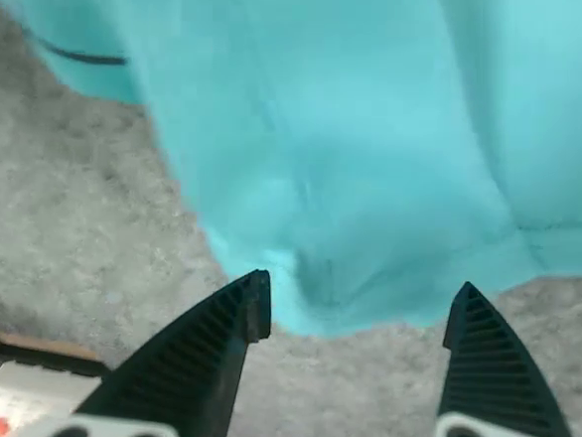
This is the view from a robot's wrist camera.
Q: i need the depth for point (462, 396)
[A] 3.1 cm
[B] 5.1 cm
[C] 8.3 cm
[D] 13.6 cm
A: [C]
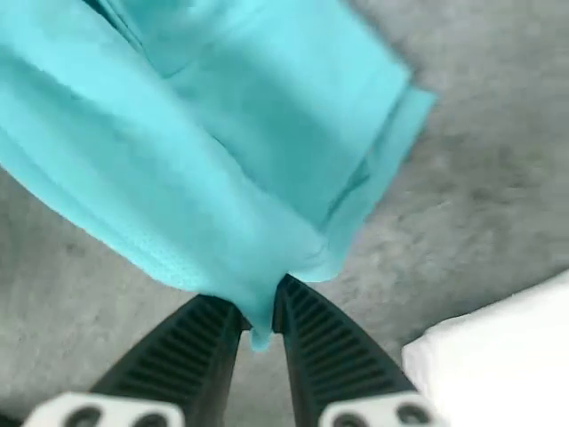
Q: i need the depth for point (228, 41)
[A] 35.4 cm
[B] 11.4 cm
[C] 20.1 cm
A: [C]
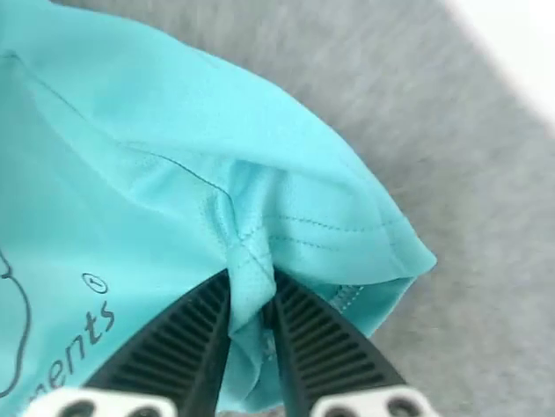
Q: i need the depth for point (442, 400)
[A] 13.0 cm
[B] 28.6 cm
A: [B]
